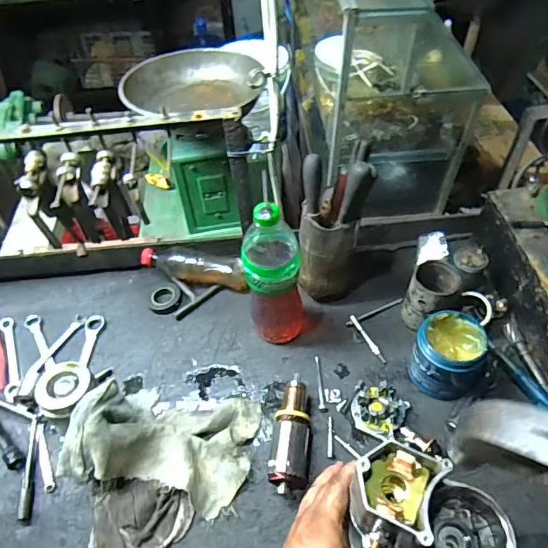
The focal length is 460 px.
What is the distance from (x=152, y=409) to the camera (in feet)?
2.257

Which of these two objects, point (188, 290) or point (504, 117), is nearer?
point (188, 290)

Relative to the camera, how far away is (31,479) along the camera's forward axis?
0.633m

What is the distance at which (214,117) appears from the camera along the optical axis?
594 mm

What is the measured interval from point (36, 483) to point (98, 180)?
1.378ft

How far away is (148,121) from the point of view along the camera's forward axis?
0.594m

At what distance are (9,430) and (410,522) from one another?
1.913 ft

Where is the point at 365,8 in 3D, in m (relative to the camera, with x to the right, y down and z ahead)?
(0.119, -0.345, 0.600)

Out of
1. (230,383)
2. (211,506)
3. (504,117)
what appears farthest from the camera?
(504,117)

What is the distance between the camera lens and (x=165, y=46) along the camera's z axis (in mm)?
2536

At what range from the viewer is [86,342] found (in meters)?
0.767

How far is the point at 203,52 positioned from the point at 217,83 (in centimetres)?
5.8

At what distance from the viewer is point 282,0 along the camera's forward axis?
1245 millimetres

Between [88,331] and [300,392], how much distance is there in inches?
14.93

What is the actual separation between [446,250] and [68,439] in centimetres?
65.2

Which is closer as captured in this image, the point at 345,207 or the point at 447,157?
the point at 345,207

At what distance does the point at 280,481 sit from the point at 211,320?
29.1 centimetres

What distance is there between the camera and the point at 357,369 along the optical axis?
2.336ft

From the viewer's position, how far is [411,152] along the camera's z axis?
0.793 meters

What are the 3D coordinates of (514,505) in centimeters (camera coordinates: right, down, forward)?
(30.4, 29.3, 58.3)

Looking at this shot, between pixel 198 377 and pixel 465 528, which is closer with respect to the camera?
pixel 465 528

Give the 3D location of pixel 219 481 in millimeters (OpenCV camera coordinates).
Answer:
(-73, 275, 612)

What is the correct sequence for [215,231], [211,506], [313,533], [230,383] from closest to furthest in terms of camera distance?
1. [313,533]
2. [211,506]
3. [230,383]
4. [215,231]
